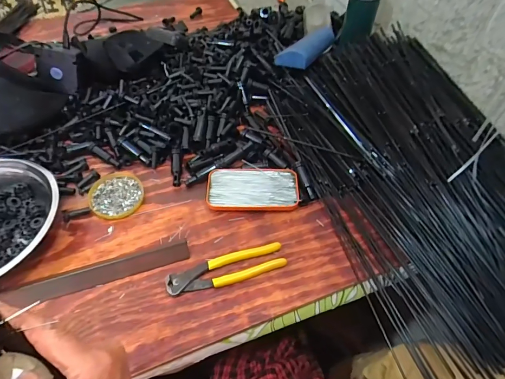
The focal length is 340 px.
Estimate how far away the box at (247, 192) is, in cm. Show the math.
Edges: (206, 190), (299, 190)
Actual size parallel to the image plane ≈ 15.0 cm
Size in the image = 299 − 206 = 93 px
Distance = focal length × actual size ÷ size in the image = 340 × 15.0 ÷ 93 = 54.8 cm
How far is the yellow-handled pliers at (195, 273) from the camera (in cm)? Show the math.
Edges: (167, 293), (284, 258)
Actual size parallel to the image plane ≈ 17.0 cm
Size in the image = √((284 − 167)² + (293 − 258)²) = 122 px
Distance = focal length × actual size ÷ size in the image = 340 × 17.0 ÷ 122 = 47.4 cm
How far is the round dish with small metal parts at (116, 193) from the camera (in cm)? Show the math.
Edges: (87, 195), (144, 195)
Actual size parallel to the image plane ≈ 9.2 cm
Size in the image = 144 − 87 = 57 px
Distance = focal length × actual size ÷ size in the image = 340 × 9.2 ÷ 57 = 54.9 cm
